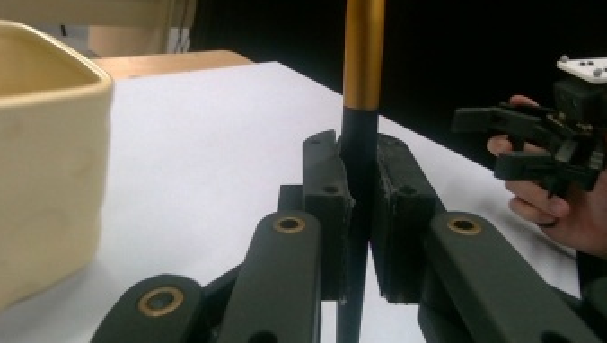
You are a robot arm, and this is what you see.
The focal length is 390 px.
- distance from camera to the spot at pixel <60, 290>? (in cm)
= 21.0
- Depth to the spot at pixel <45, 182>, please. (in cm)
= 16.6
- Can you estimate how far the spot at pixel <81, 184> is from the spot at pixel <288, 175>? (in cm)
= 21.1
